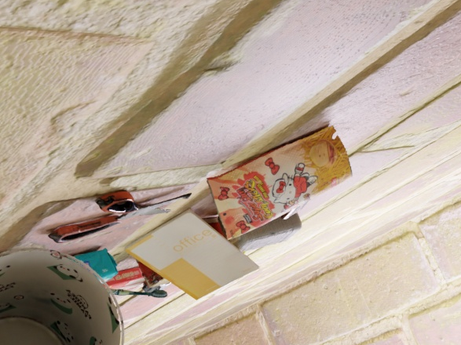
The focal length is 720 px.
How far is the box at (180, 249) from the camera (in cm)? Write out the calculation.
Opposite edges: (156, 228), (226, 284)
Physical span ≈ 16.7 cm
Span in pixels = √((226 − 156)² + (284 − 228)²) = 90 px
Depth = focal length × physical span ÷ span in pixels = 720 × 16.7 ÷ 90 = 133.6 cm
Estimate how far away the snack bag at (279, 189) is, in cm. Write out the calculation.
Opposite edges: (217, 210), (347, 153)
Physical span ≈ 21.2 cm
Span in pixels = √((347 − 217)² + (210 − 153)²) = 142 px
Depth = focal length × physical span ÷ span in pixels = 720 × 21.2 ÷ 142 = 107.5 cm
